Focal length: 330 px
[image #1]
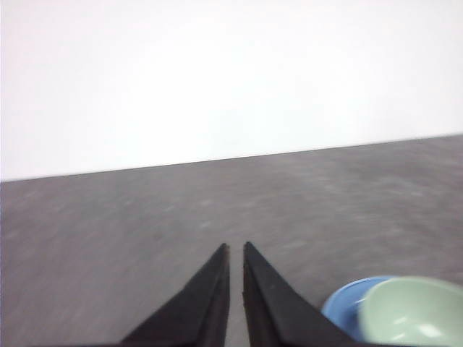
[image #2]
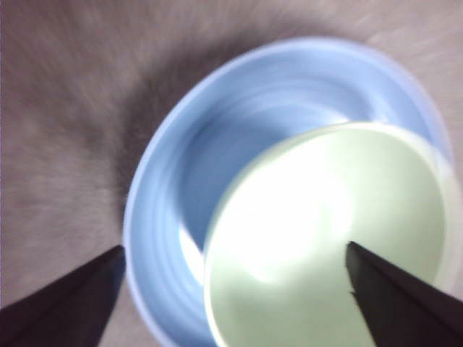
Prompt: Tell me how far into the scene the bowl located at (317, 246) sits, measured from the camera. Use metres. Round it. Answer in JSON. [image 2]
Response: {"estimate_m": 0.22}

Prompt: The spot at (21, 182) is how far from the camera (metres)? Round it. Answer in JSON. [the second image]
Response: {"estimate_m": 0.16}

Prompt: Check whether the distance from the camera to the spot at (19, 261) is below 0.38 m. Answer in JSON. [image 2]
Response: {"estimate": true}

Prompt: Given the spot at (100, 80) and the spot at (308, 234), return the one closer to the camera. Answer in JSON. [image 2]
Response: {"estimate": "spot at (100, 80)"}

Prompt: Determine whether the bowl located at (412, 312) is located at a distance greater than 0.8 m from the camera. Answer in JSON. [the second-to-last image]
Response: {"estimate": false}

